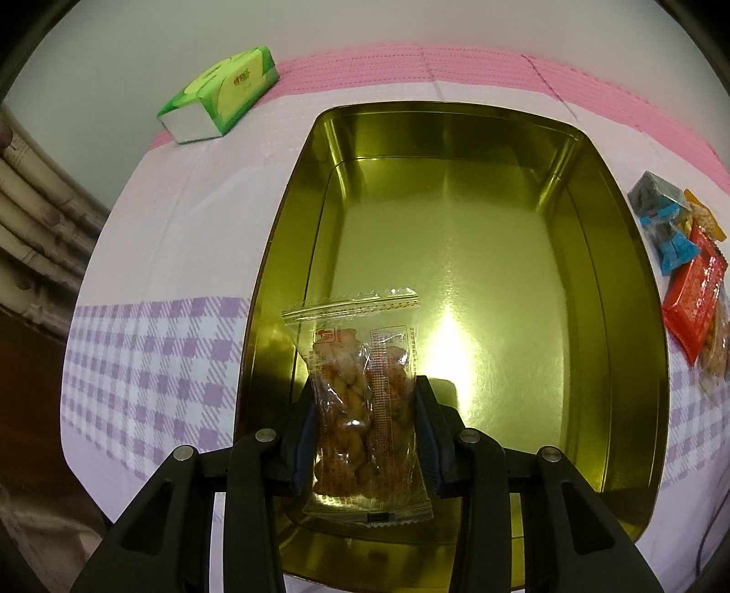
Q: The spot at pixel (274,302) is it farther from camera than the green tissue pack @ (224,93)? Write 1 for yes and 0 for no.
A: 0
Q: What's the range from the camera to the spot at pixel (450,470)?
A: Around 6.4 cm.
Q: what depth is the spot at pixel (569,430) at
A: Around 10.0 cm.
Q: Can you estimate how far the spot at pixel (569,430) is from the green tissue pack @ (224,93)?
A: Around 38.9 cm.
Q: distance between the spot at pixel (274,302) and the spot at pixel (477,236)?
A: Around 11.2 cm.
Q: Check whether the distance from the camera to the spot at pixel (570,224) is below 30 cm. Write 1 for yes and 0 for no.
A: 1
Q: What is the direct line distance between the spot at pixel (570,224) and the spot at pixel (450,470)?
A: Around 16.4 cm.
